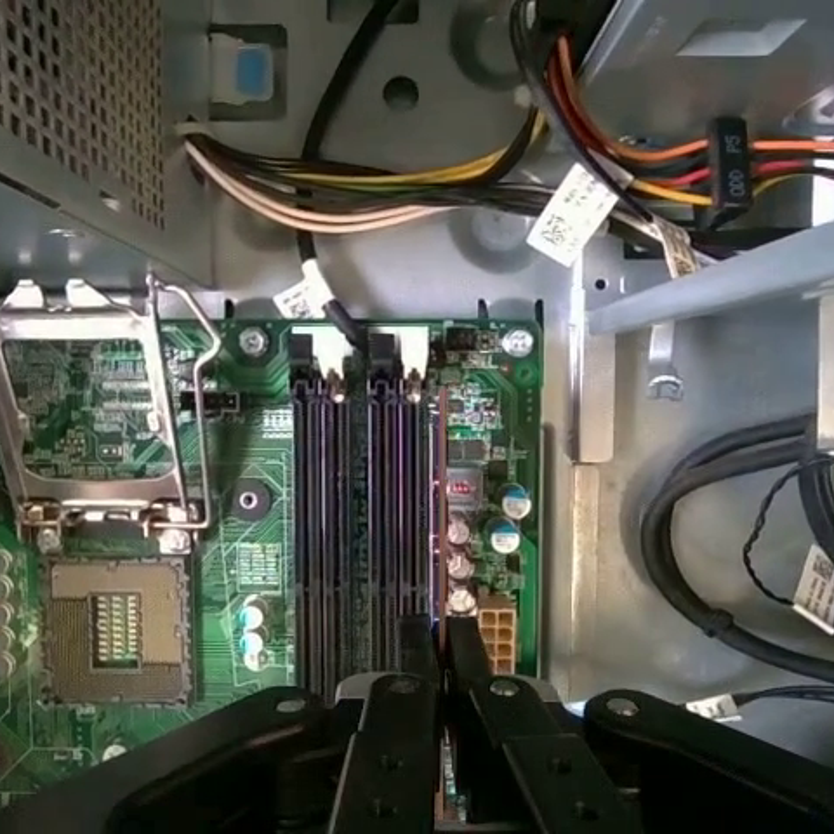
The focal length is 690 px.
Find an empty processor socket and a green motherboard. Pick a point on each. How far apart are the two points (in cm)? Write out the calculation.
Empty processor socket: pixel (115, 635), depth: about 19.2 cm
Green motherboard: pixel (254, 523), depth: about 19.1 cm
Offset across the image: about 5.1 cm
Depth offset = 19.2 - 19.1 = 0.1 cm
Total distance = sqrt(offset across the image^2 + depth offset^2) = sqrt(5.1^2 + 0.1^2) = 5.1 cm
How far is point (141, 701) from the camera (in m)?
0.193
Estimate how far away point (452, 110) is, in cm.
19.3
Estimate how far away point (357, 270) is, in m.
0.195
